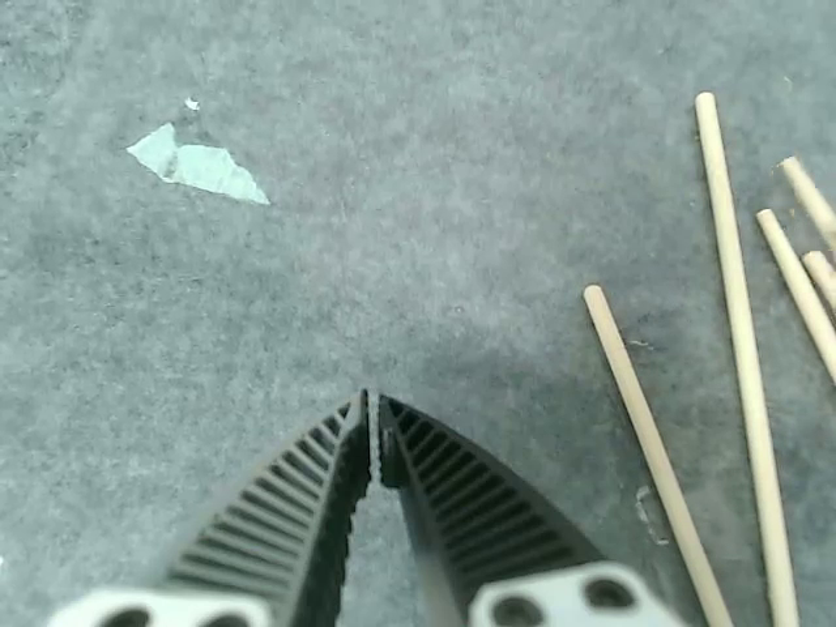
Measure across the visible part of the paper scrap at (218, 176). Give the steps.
True size ≈ 3.8 cm
Opposite edges: (140, 139), (268, 200)
Apparent size = √((268 - 140)² + (200 - 139)²) = 142 px
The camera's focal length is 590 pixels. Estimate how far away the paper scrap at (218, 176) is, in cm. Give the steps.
Distance from the camera = focal length · true size / apparent size = 590 · 3.8 / 142 = 15.8 cm
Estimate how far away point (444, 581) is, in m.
0.08
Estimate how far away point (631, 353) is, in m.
0.16
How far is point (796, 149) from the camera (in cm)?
16.4
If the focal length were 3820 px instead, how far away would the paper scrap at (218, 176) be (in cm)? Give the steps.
Distance from the camera = focal length · true size / apparent size = 3820 · 3.8 / 142 = 102.2 cm
